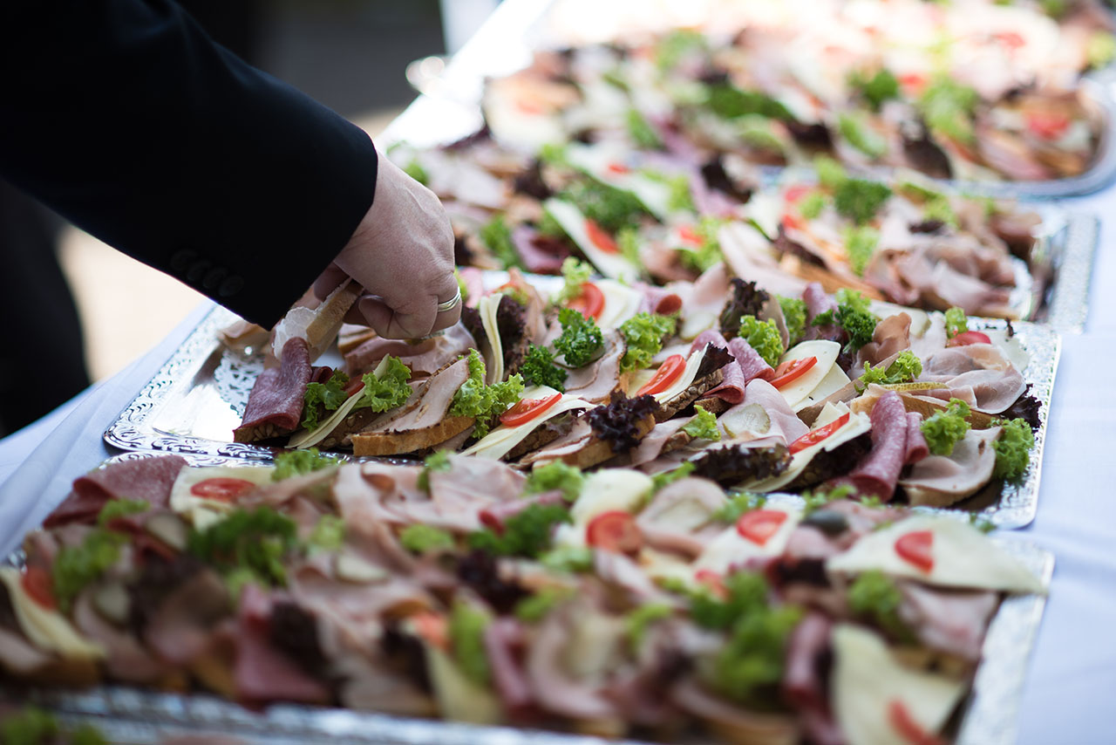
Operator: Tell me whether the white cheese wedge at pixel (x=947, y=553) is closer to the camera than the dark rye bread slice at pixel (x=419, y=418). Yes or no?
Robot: Yes
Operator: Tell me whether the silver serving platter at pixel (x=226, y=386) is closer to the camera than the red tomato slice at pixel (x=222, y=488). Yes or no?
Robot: No
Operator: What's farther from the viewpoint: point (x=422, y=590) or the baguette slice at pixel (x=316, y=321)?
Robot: The baguette slice at pixel (x=316, y=321)
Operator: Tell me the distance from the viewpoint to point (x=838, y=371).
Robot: About 89.1 centimetres
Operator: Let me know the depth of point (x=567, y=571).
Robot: About 69.9 centimetres
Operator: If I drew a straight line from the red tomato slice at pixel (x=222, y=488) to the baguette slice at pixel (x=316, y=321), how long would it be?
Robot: About 13.1 centimetres
